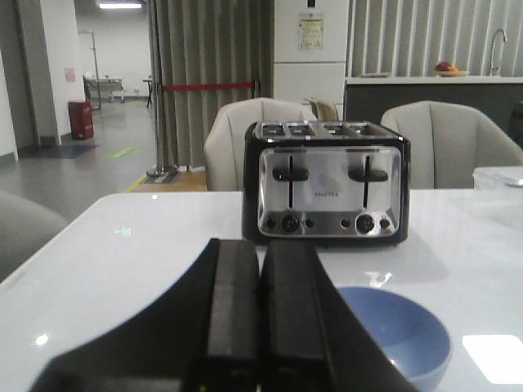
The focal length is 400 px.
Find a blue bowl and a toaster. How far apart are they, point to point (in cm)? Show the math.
Blue bowl: at (407, 332), depth ~ 39.6 cm
Toaster: at (325, 181), depth ~ 61.6 cm
Gap across the image ~ 15.3 cm
Depth gap = 61.6 - 39.6 = 22.0 cm
Distance = sqrt(gap across the image**2 + depth gap**2) = sqrt(15.3**2 + 22.0**2) = 26.8 cm
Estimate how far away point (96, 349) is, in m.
0.064
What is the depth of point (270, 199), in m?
0.620
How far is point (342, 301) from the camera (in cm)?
8.7
